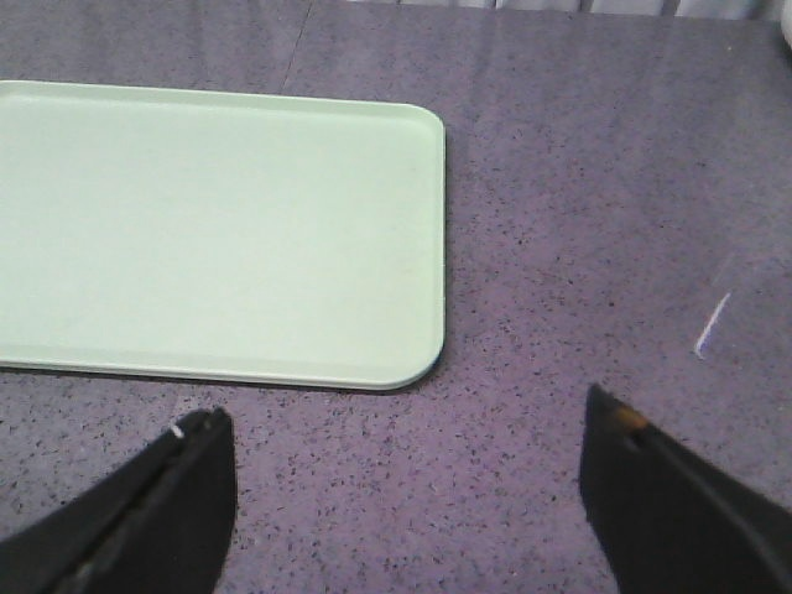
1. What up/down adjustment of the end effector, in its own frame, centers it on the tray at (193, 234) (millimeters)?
down 35 mm
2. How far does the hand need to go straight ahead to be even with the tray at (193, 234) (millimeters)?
270 mm
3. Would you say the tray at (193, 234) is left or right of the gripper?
left
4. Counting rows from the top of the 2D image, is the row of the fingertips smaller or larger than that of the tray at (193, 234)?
larger
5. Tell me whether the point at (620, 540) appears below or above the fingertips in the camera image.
below
